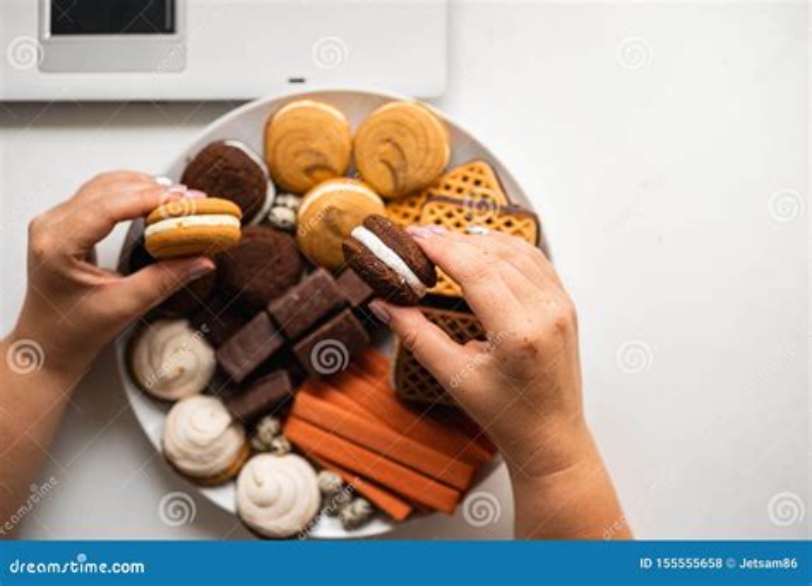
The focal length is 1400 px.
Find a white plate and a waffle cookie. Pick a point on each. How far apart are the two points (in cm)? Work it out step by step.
White plate: pixel (254, 136), depth ~ 89.5 cm
Waffle cookie: pixel (454, 187), depth ~ 88.6 cm
Gap across the image ~ 13.2 cm
Depth gap = 89.5 - 88.6 = 0.9 cm
Total distance = sqrt(gap across the image**2 + depth gap**2) = sqrt(13.2**2 + 0.9**2) = 13.2 cm
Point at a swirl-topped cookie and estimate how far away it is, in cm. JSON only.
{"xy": [401, 148], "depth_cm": 87.5}
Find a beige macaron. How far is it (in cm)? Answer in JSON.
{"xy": [192, 228], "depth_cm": 82.7}
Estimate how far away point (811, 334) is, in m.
0.94
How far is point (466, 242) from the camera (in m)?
0.83
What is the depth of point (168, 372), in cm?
87.9
